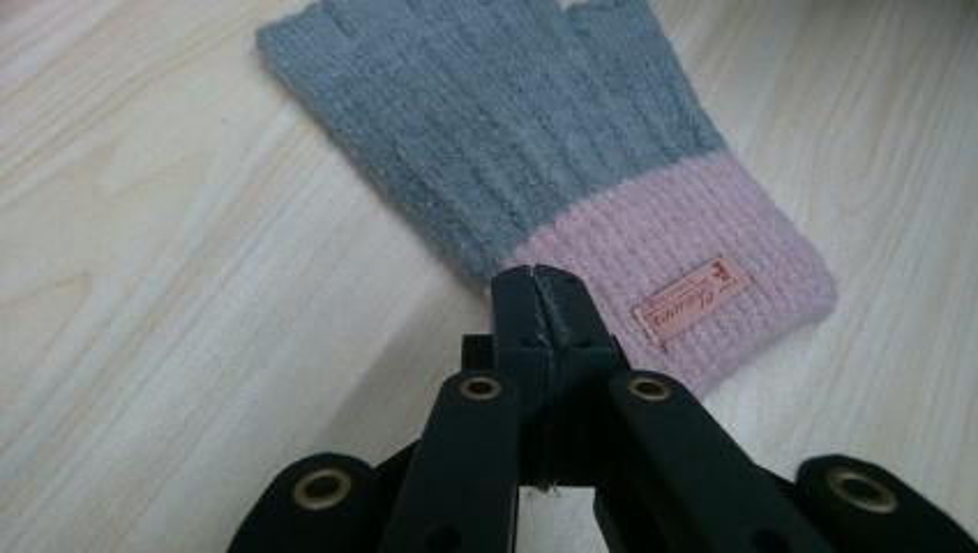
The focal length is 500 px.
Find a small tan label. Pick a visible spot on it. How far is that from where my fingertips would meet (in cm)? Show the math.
Where the fingertips would meet: at (531, 310), depth ≈ 11.4 cm
Small tan label: at (690, 302), depth ≈ 13.1 cm
Ahead = object depth − fingertip depth = 13.1 − 11.4 = 1.7 cm
Right of the fingertips ≈ 4.3 cm
Down from the fingertips ≈ -0.1 cm
Straight-line distance = √(ahead² + right² + down²) = √(1.7² + 4.3² + (-0.1)²) = 4.6 cm
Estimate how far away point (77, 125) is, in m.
0.14
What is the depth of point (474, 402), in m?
0.07
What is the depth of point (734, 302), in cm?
13.3
